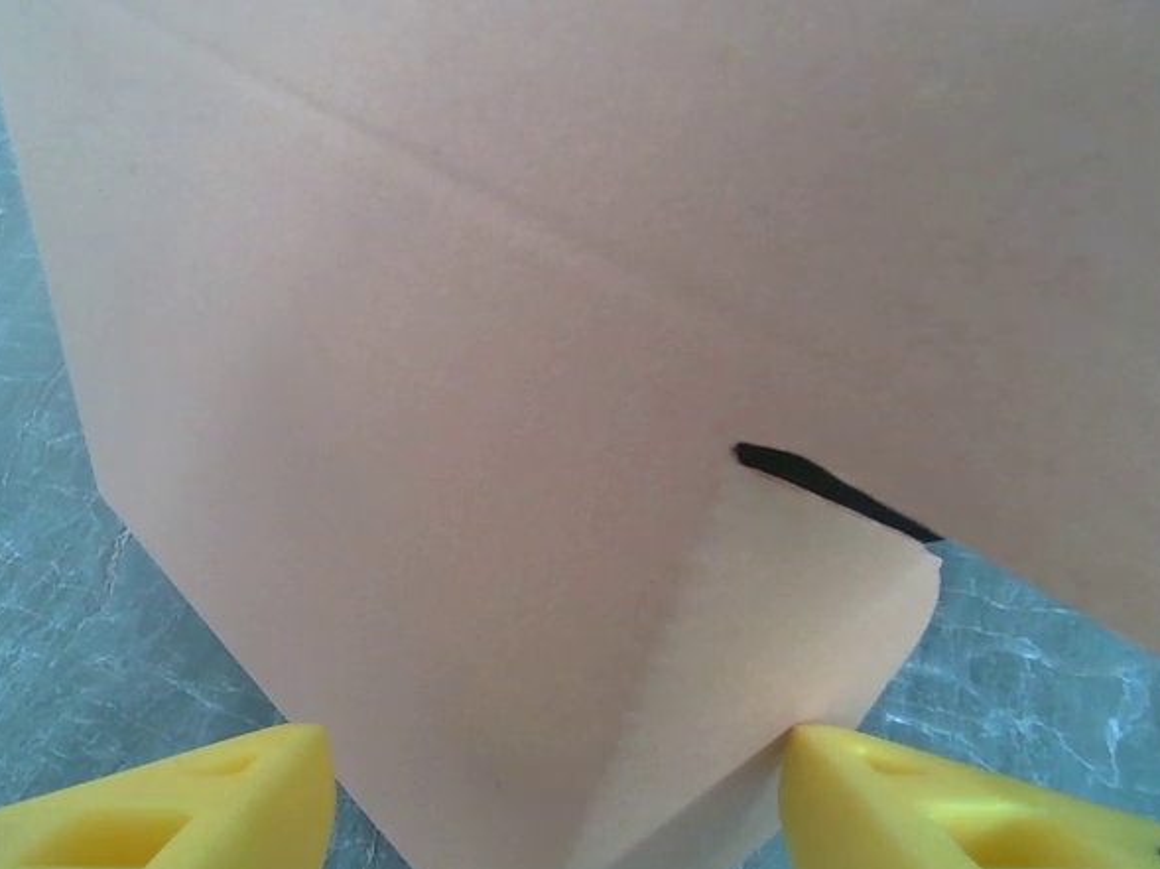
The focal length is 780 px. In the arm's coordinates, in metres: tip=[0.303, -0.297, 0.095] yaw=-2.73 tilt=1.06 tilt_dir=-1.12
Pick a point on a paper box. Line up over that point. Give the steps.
Paper box: at (434, 286)
Spot straight below the gripper: (560, 778)
Error right in the picture ≈ -0.010 m
Error up in the picture ≈ 0.042 m
Picture right, in the arm's axes = (cos(yaw), sin(yaw)) = (cos(-2.73), sin(-2.73)) = (-0.916, -0.400)
Picture up, in the arm's axes = (-sin(yaw), cos(yaw)) = (0.400, -0.916)
Move = error right · picture right + error up · picture up = -0.010 · (-0.916, -0.400) + 0.042 · (0.400, -0.916) = (0.026, -0.034) m
New position = tip + move = (0.303, -0.297) + (0.026, -0.034) = (0.329, -0.331) m
Distance to move = √(0.026² + (-0.034)²) = 0.043 m
Lined up before the move (within 0.02 m)? 0.043 ≥ 0.02, so no
